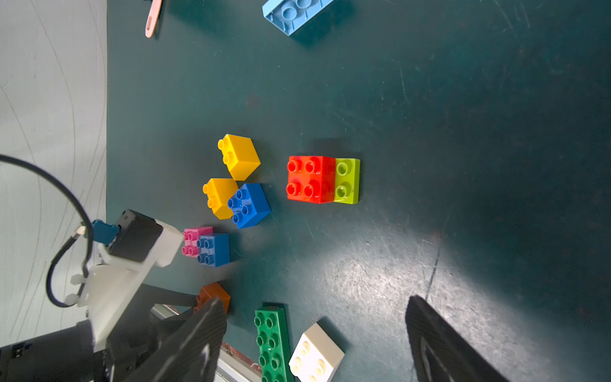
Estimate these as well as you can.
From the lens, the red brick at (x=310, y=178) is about 6.9 in away.
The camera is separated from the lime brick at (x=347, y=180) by 6.8 in.
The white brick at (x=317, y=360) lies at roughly 7.0 in from the camera.
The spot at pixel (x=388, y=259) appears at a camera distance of 6.4 in.
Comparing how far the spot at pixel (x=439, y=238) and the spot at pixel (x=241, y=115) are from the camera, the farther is the spot at pixel (x=241, y=115).
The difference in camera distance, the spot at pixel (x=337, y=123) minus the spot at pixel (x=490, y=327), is 2.2 in.
